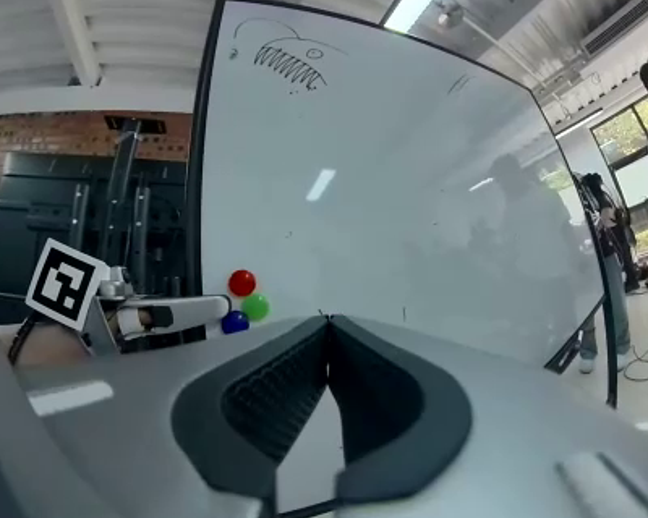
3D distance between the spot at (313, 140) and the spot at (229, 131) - 112 mm
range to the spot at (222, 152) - 265 mm
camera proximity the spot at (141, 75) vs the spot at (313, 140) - the spot at (313, 140)
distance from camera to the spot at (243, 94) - 277 mm
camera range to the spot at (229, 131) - 268 mm
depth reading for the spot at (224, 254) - 257 mm
